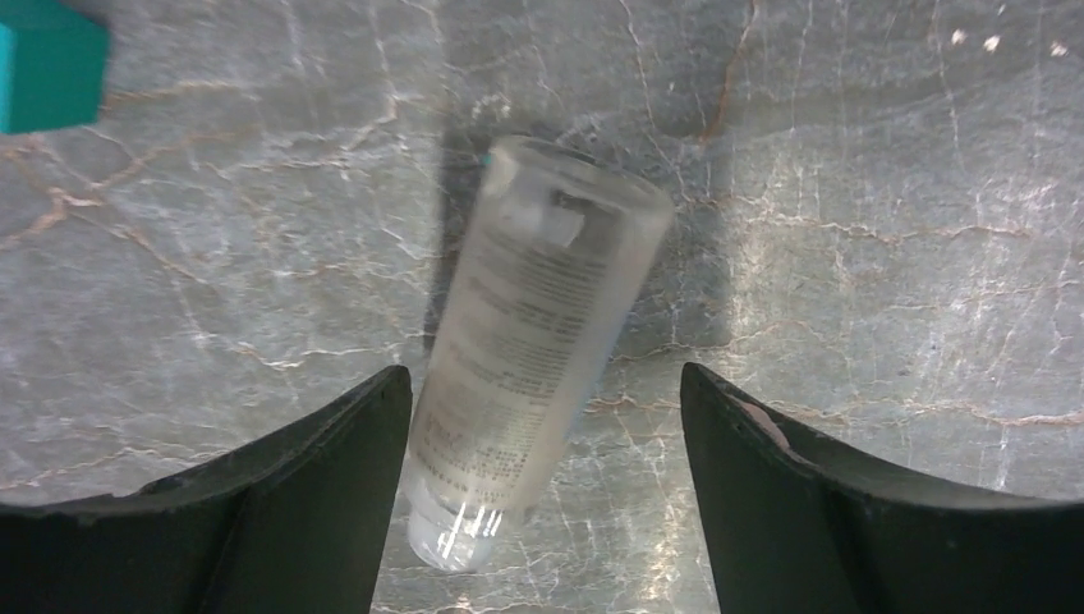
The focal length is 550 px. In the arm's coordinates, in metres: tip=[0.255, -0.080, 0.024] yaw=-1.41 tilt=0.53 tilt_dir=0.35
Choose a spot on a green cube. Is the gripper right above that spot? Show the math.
Green cube: pixel (54, 44)
Going straight down, the gripper lands at: (543, 377)
Error right in the image ≈ -0.111 m
Error up in the image ≈ 0.083 m
Image right, in the arm's axes = (cos(yaw), sin(yaw)) = (cos(-1.41), sin(-1.41)) = (0.160, -0.987)
Image up, in the arm's axes = (-sin(yaw), cos(yaw)) = (0.987, 0.160)
Move = error right × image right + error up × image up = -0.111 × (0.160, -0.987) + 0.083 × (0.987, 0.160) = (0.064, 0.123) m
Target = tip + move = (0.255, -0.080) + (0.064, 0.123) = (0.319, 0.043) m
Distance to move = √(0.064² + 0.123²) = 0.139 m
Lined up (within 0.02 m)? 0.139 ≥ 0.02, so no
